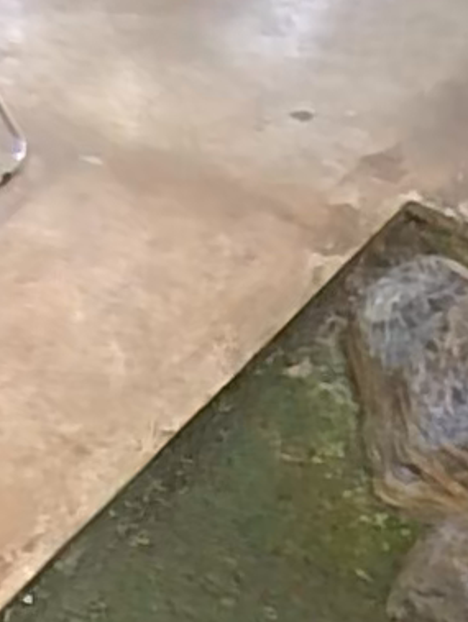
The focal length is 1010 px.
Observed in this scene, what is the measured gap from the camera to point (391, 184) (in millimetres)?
2062

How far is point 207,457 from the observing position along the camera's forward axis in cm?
158.5

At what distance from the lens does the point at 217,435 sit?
1.619 metres

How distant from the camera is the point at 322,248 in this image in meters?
1.855

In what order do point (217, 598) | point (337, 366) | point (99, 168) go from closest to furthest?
point (217, 598)
point (337, 366)
point (99, 168)

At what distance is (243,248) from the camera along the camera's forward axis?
189.2cm

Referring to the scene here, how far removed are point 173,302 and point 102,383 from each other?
215 mm

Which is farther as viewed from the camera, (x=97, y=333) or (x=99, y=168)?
(x=99, y=168)

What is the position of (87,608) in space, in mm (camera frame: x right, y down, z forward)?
(-204, 415, 1394)

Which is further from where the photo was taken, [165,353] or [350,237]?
[350,237]

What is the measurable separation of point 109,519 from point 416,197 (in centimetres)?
92.4

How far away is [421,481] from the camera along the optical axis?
4.738 feet

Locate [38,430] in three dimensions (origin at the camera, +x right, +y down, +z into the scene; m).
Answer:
(-0.306, 0.189, 1.594)

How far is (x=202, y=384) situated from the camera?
165.6 centimetres

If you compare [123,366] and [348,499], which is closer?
[348,499]

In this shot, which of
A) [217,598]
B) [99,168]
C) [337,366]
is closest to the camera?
[217,598]

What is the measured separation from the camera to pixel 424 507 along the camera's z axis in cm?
144.0

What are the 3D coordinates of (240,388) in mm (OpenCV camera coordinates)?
(11, 129, 1673)

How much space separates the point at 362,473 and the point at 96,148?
1.007m

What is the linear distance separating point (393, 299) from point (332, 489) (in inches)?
14.65

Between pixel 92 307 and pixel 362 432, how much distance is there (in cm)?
53.8

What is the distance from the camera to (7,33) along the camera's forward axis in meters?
2.404

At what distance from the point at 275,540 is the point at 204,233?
2.258 ft
